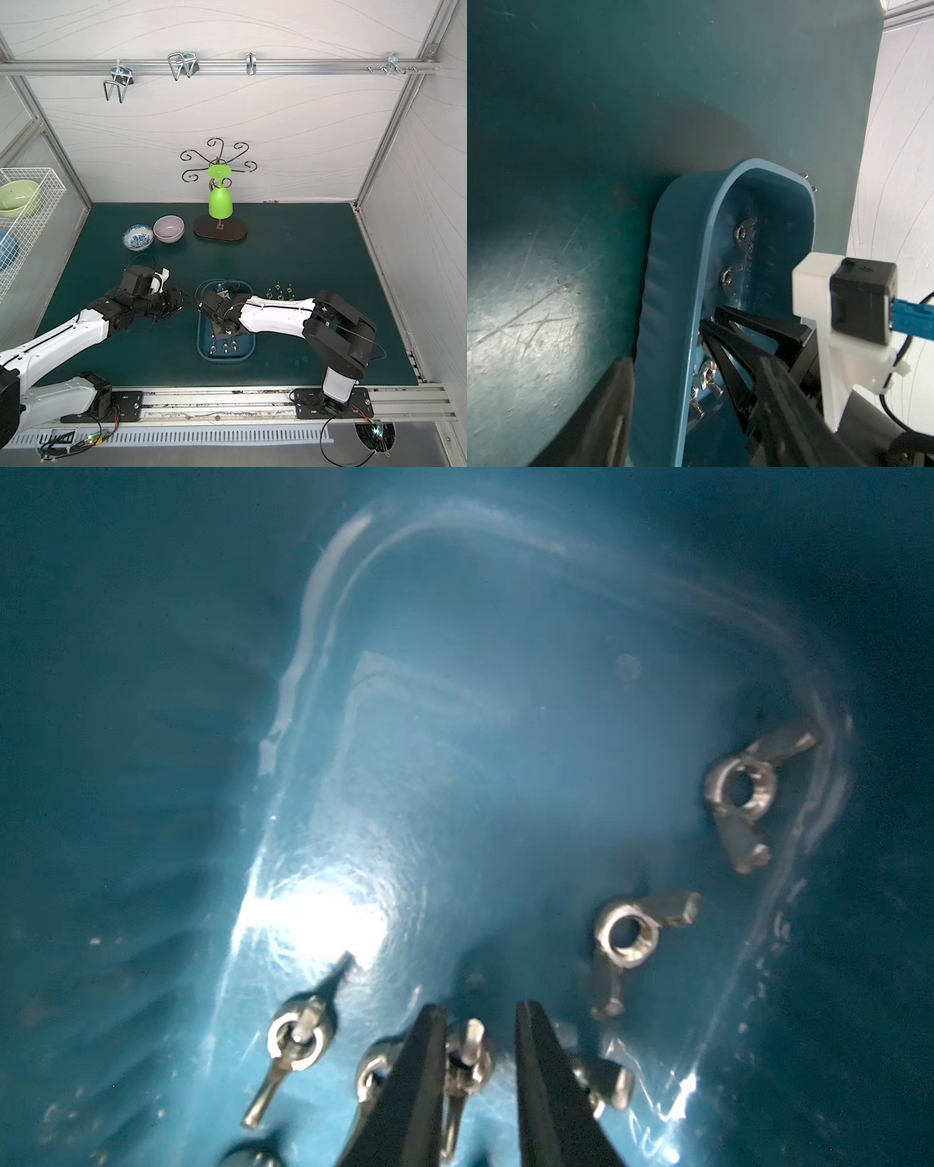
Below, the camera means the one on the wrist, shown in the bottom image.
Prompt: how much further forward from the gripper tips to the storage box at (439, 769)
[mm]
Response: 35

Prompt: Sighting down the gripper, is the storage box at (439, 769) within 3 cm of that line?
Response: no

